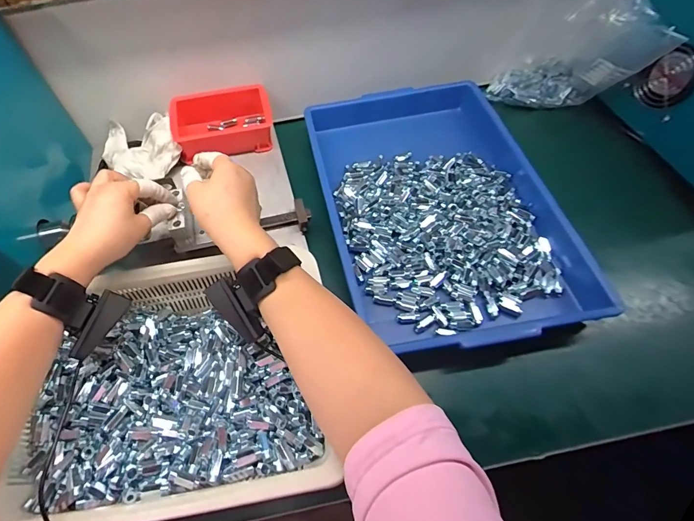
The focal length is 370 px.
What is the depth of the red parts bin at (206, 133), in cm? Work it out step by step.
Edges: (171, 132), (272, 115)
Actual size ≈ 16.1 cm
Size in the image = √((272 - 171)² + (132 - 115)²) = 102 px
Distance = focal length × actual size / size in the image = 370 × 16.1 / 102 = 58.4 cm
